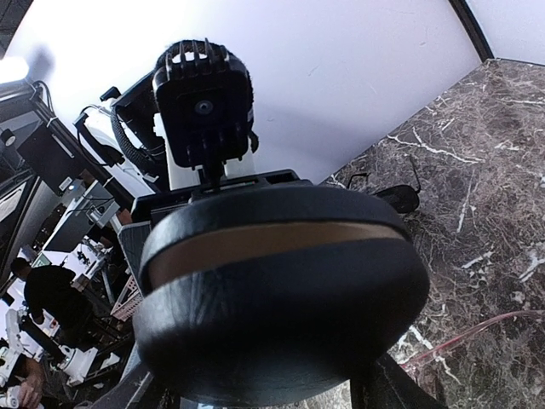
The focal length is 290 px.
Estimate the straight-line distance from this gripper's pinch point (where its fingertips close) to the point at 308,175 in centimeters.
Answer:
65.0

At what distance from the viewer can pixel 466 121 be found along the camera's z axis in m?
0.433

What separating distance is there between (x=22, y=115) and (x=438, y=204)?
3946mm

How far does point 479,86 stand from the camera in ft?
1.530

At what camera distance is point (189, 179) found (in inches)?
7.54

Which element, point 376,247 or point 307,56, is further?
point 307,56

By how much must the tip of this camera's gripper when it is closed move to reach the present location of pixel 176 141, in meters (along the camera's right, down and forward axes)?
(-0.039, -0.080, 0.029)

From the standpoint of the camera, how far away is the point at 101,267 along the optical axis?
3.110 m

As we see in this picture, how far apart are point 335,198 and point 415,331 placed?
279 millimetres

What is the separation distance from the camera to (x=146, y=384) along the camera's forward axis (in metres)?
0.067

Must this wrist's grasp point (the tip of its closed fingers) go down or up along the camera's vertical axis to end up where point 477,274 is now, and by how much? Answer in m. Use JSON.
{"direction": "down", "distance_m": 0.023}

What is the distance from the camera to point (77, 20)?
1.740 feet

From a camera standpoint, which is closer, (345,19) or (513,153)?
(513,153)

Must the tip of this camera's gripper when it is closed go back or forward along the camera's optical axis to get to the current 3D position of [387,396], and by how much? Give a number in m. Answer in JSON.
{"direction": "back", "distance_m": 0.028}

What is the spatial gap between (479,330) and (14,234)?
6.683 m

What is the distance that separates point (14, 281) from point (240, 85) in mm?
3786

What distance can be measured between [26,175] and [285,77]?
5572 millimetres

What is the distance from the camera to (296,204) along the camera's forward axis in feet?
0.203

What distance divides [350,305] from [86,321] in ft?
10.434

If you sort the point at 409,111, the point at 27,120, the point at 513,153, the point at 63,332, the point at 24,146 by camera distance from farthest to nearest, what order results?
1. the point at 27,120
2. the point at 63,332
3. the point at 24,146
4. the point at 409,111
5. the point at 513,153

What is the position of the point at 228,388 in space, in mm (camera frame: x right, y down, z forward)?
(-10, 50, 68)

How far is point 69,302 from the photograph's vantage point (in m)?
2.384

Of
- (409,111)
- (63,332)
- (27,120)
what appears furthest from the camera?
(27,120)

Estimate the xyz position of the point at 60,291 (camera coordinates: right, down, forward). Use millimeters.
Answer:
(-2073, 880, 2385)

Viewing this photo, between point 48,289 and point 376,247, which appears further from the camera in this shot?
point 48,289

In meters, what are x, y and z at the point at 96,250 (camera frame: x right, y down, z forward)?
(-2.038, 0.554, 3.116)

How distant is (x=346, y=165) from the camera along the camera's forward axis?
0.656 meters
